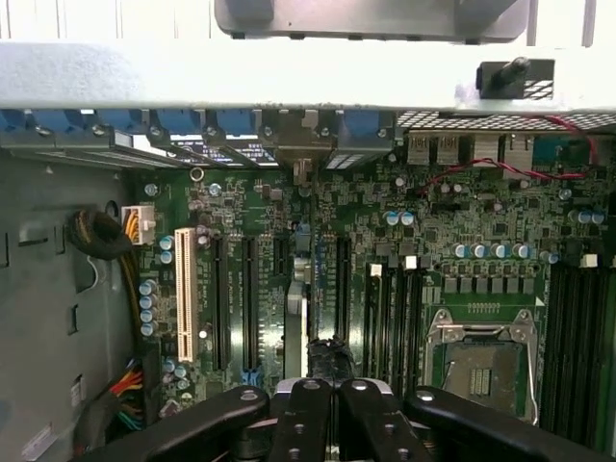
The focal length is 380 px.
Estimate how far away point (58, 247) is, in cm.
18.1
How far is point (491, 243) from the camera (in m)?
0.249
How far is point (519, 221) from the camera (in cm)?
24.7
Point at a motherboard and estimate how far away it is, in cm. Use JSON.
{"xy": [407, 259], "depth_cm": 23.1}
